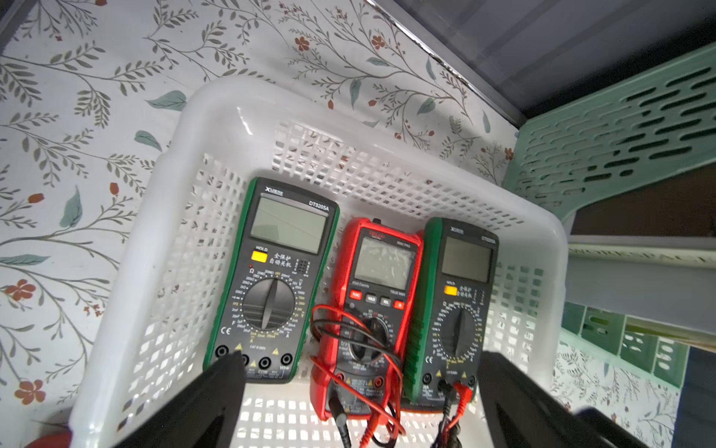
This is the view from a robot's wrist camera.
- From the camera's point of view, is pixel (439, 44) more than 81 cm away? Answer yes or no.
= No.
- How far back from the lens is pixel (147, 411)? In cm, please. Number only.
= 16.7
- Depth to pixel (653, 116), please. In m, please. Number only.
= 0.236
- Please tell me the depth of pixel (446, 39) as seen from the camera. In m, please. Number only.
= 0.356
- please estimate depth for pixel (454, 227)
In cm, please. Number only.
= 25.3
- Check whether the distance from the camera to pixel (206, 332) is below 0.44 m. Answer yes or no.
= Yes.
